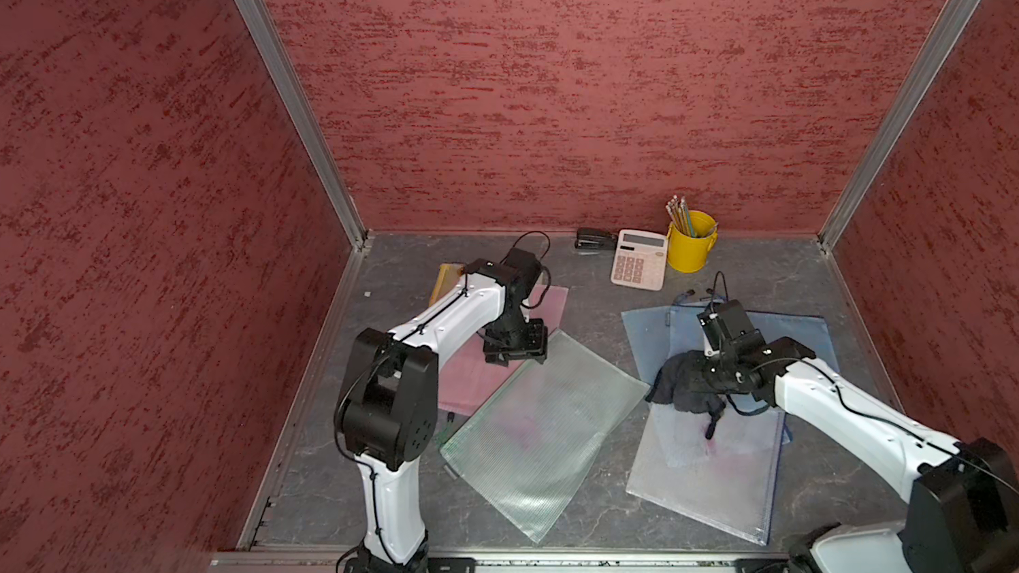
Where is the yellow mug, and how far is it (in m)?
(687, 252), 1.123 m
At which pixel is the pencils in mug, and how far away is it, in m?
(678, 209), 1.056 m
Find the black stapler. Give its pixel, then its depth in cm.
(587, 241), 120.5 cm
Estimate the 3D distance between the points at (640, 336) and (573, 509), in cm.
37.6
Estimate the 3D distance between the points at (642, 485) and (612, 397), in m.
0.17
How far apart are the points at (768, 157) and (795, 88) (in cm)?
15.9
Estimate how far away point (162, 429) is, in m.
0.68
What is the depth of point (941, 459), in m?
0.45
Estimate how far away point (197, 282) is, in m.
0.74
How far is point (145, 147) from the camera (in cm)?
64.5
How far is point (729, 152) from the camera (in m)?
1.07
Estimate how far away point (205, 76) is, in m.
0.75
